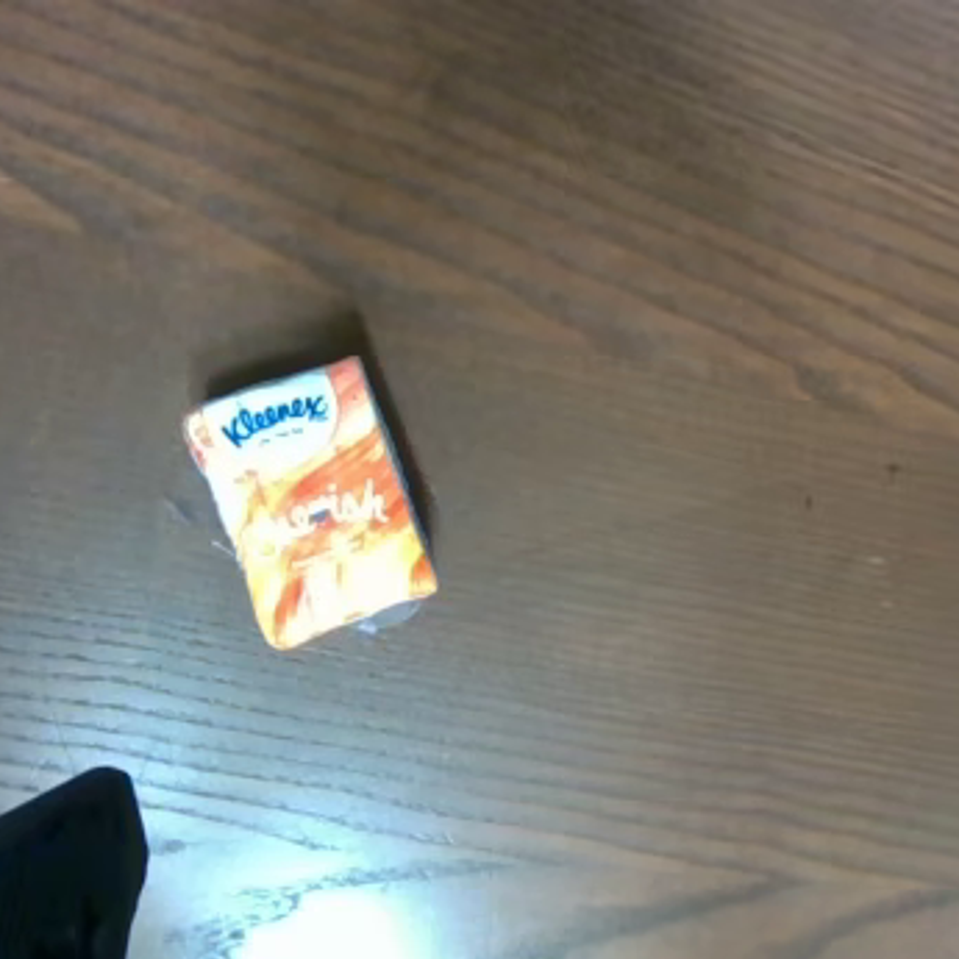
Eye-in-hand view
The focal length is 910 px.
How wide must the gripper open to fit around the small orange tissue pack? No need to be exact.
5 centimeters
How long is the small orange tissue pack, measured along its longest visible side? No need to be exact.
7 centimeters
